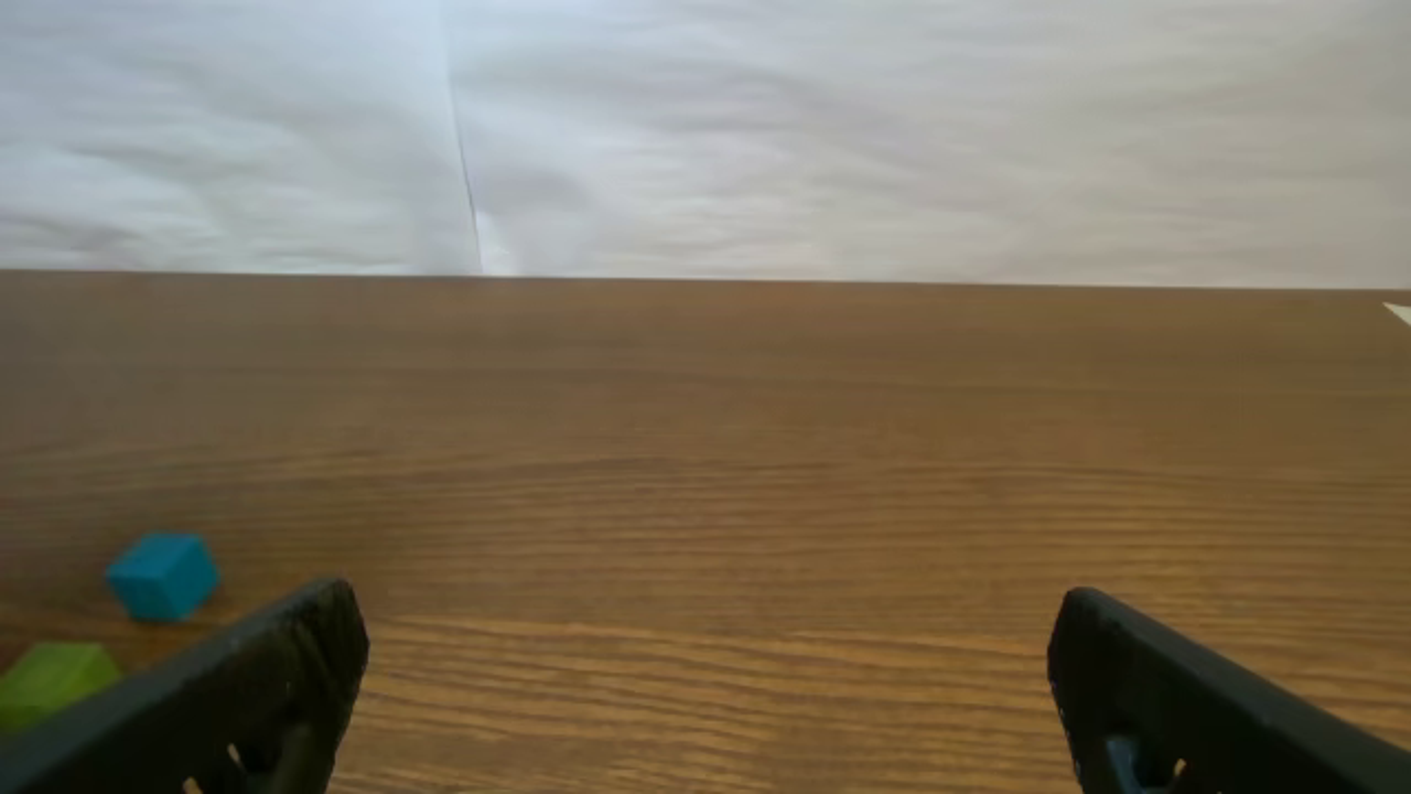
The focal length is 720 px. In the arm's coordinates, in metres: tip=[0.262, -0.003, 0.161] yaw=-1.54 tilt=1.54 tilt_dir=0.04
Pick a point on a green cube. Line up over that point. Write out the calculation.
Green cube: at (54, 678)
Spot straight below the gripper: below the picture
Gap right in the picture: about -0.240 m
Gap up in the picture: about 0.100 m
Picture right, in the arm's axes = (cos(yaw), sin(yaw)) = (cos(-1.54), sin(-1.54)) = (0.031, -1.000)
Picture up, in the arm's axes = (-sin(yaw), cos(yaw)) = (1.000, 0.031)
Move = gap right * picture right + gap up * picture up = -0.240 * (0.031, -1.000) + 0.100 * (1.000, 0.031) = (0.093, 0.243) m
Goal = tip + move = (0.262, -0.003) + (0.093, 0.243) = (0.355, 0.240) m
Distance to move = sqrt(0.093^2 + 0.243^2) = 0.260 m
Lined up already (within 0.02 m)? 0.260 >= 0.02, so no
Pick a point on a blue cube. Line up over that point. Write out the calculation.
Blue cube: at (164, 576)
Spot straight below the gripper: below the picture
Gap right in the picture: about -0.239 m
Gap up in the picture: about 0.156 m
Picture right, in the arm's axes = (cos(yaw), sin(yaw)) = (cos(-1.54), sin(-1.54)) = (0.031, -1.000)
Picture up, in the arm's axes = (-sin(yaw), cos(yaw)) = (1.000, 0.031)
Move = gap right * picture right + gap up * picture up = -0.239 * (0.031, -1.000) + 0.156 * (1.000, 0.031) = (0.149, 0.244) m
Goal = tip + move = (0.262, -0.003) + (0.149, 0.244) = (0.411, 0.241) m
Distance to move = sqrt(0.149^2 + 0.244^2) = 0.286 m
Lined up already (within 0.02 m)? 0.286 >= 0.02, so no
